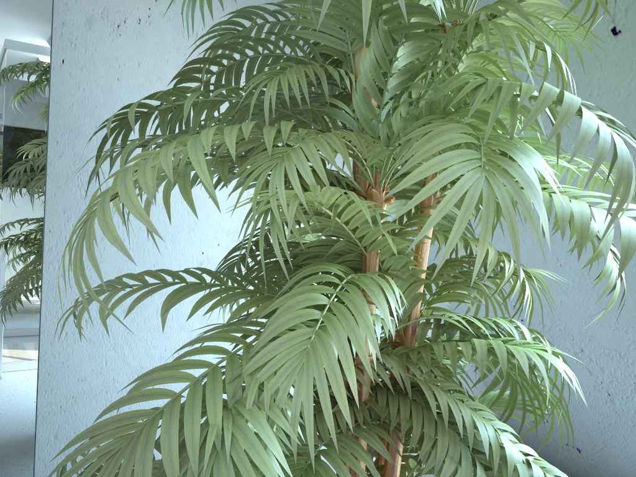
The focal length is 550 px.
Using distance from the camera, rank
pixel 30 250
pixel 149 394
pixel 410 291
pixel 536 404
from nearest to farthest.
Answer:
pixel 149 394, pixel 410 291, pixel 30 250, pixel 536 404

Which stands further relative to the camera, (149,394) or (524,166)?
(149,394)

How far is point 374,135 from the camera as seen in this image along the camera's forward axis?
0.82 m

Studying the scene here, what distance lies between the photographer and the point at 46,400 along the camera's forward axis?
163 cm

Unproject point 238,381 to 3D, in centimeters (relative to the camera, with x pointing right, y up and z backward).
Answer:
(-9, -16, -63)

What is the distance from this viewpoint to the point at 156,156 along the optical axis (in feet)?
1.94

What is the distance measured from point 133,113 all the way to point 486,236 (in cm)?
53

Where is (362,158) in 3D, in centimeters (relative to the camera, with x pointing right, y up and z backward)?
(6, 11, -77)

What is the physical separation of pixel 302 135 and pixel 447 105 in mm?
188

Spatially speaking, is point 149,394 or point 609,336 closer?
point 149,394

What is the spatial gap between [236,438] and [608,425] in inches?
81.6

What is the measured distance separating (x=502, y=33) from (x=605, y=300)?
1447mm

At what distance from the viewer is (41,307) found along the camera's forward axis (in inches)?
63.2

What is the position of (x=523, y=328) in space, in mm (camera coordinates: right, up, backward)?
(320, -140, -860)

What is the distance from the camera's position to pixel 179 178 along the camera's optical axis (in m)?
0.68

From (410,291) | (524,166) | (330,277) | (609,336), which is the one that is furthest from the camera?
(609,336)

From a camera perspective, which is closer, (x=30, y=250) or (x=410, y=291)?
(x=410, y=291)

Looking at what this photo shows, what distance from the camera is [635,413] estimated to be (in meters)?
2.00

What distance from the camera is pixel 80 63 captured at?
5.29ft

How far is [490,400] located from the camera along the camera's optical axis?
1.05 m

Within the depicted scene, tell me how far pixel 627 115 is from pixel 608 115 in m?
1.00

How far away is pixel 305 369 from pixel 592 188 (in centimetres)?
77

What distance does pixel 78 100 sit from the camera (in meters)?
1.62
